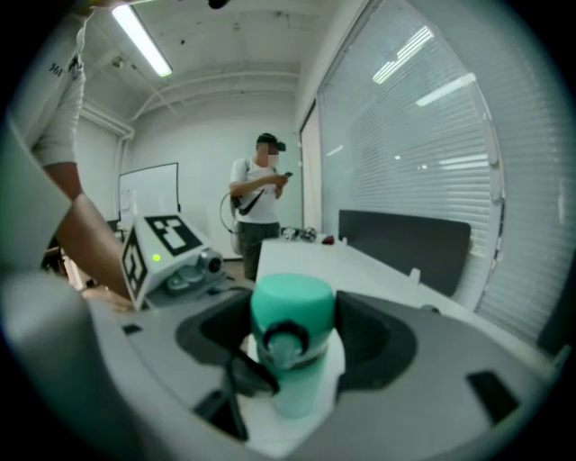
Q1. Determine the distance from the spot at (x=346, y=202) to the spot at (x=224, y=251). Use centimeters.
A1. ~229.3 centimeters

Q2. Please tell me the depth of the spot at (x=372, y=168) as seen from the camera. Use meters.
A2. ~0.646 meters

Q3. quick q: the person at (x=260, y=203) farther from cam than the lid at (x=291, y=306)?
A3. yes

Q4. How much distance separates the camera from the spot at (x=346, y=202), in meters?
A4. ~0.942 meters

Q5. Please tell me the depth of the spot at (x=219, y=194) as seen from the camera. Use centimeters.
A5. ~222.8 centimeters

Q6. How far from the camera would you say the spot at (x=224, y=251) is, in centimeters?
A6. ~237.9 centimeters

